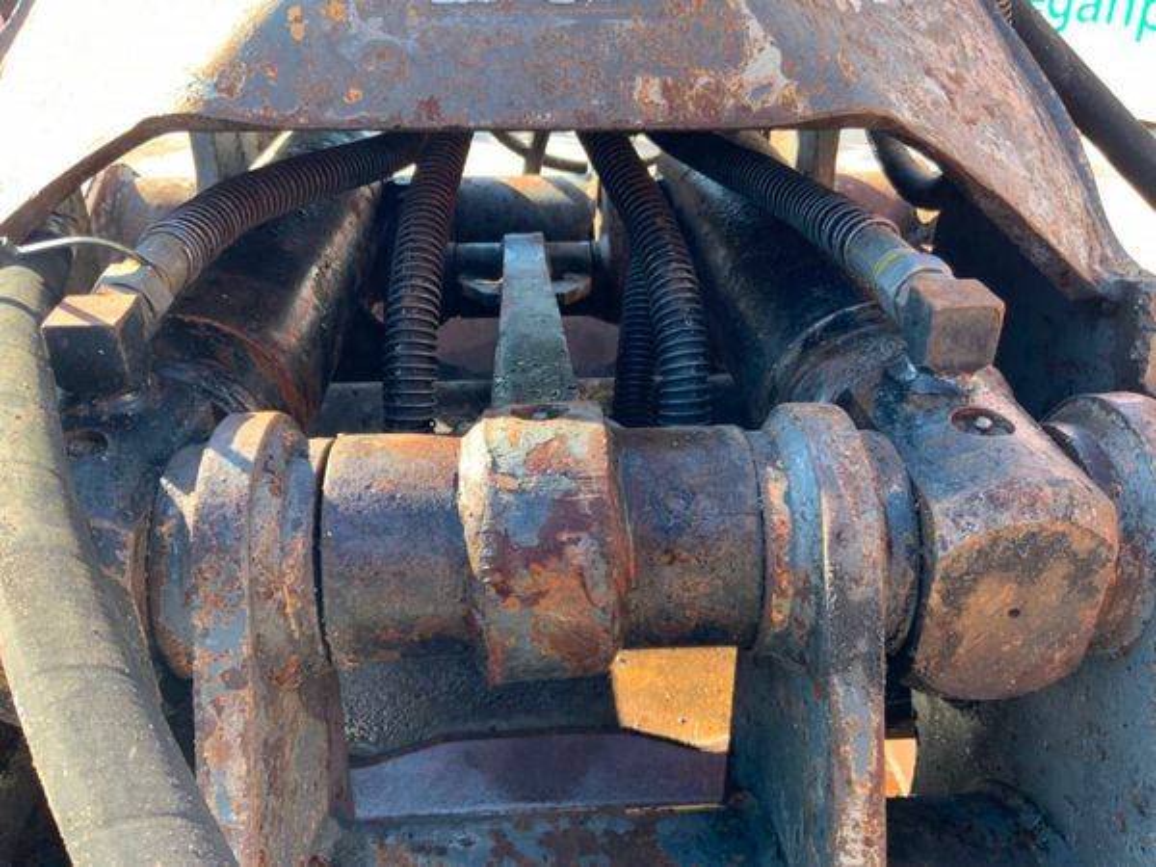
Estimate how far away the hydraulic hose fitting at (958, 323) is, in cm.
56.1
